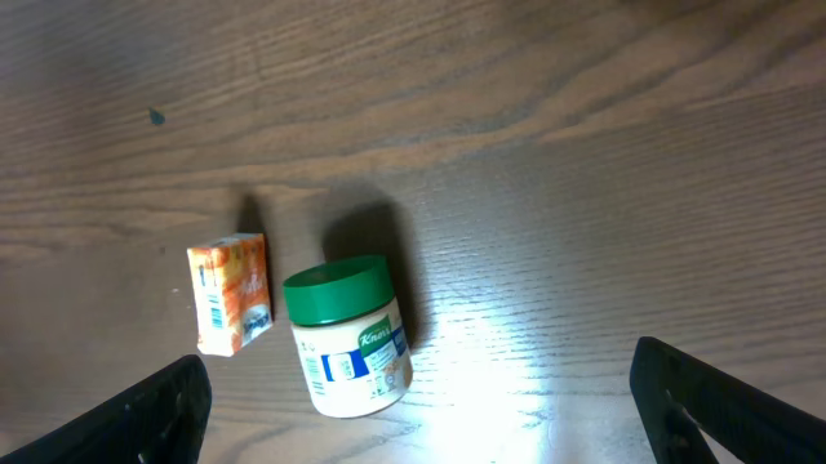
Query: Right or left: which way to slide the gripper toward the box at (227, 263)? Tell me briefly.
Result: Left, that's it.
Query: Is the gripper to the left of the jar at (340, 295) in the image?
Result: nope
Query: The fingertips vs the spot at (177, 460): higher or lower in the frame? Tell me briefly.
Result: In the frame, the fingertips appear higher than the spot at (177, 460).
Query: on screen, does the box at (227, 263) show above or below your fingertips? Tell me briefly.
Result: The box at (227, 263) appears above the fingertips in the image.
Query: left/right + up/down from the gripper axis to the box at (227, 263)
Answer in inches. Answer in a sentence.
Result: Move the gripper 4.7 in left and 2.5 in down.
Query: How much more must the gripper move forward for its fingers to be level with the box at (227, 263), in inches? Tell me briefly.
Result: 6.6 in forward.
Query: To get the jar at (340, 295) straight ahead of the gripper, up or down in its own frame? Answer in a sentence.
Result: Move the gripper down.
